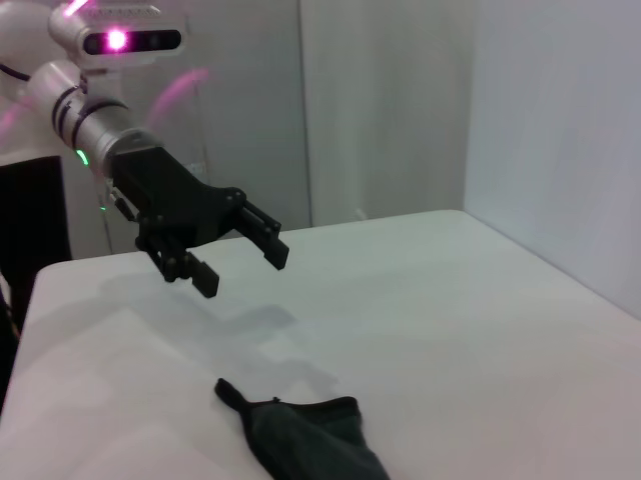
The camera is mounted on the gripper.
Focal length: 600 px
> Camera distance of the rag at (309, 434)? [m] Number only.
0.442
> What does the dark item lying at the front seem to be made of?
Fabric
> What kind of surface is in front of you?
A smooth white tabletop
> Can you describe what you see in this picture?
A robot arm with a black gripper and a camera mounted on it reaches over a white table, where a dark cloth with a black edge lies near the front.
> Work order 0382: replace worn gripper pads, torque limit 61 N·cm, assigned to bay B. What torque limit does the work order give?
The work order gives a torque limit of 61 N·cm.
